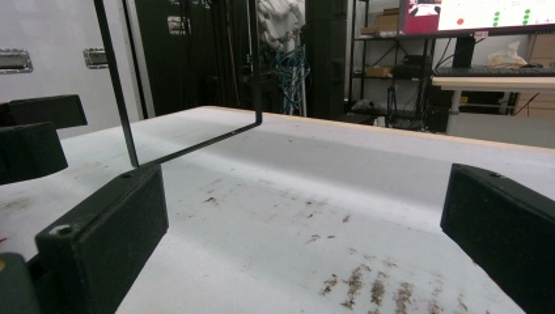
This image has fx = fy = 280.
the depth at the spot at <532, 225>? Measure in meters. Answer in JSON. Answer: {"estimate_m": 0.063}
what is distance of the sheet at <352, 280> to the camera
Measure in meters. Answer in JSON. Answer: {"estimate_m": 0.143}
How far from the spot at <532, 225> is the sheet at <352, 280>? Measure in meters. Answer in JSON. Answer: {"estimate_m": 0.094}
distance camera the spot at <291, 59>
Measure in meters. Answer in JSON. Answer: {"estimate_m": 2.323}
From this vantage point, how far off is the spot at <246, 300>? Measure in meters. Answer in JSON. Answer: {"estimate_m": 0.134}
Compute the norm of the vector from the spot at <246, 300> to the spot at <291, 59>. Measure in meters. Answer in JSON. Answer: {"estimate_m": 2.359}
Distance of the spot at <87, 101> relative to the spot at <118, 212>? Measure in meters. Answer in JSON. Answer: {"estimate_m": 1.808}
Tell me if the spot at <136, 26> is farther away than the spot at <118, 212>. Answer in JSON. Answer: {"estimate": true}
